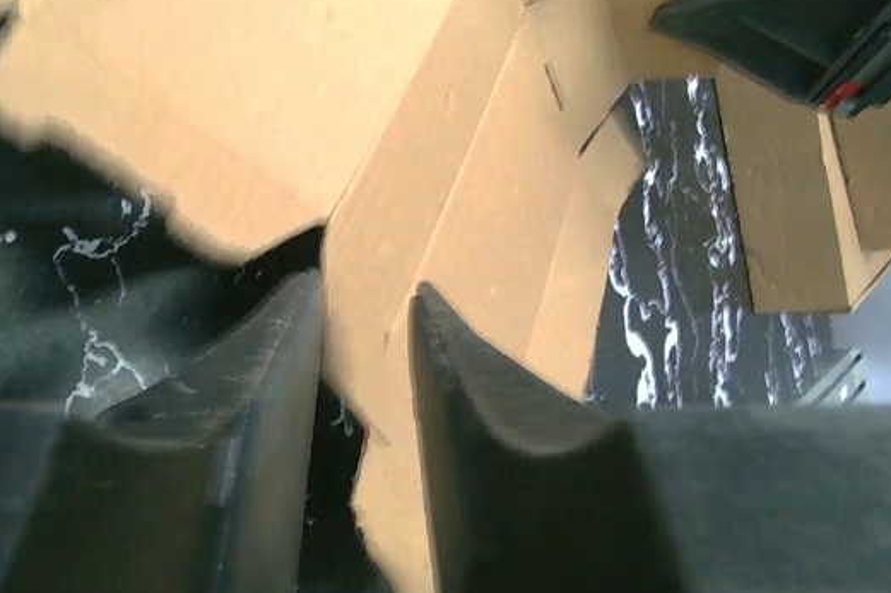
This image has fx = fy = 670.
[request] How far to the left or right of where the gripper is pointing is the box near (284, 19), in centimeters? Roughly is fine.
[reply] 3 centimeters left.
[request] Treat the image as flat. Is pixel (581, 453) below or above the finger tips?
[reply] Below.
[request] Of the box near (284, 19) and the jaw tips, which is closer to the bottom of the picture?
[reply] The jaw tips.
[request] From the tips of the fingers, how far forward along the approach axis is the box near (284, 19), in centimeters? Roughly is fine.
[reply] 13 centimeters.
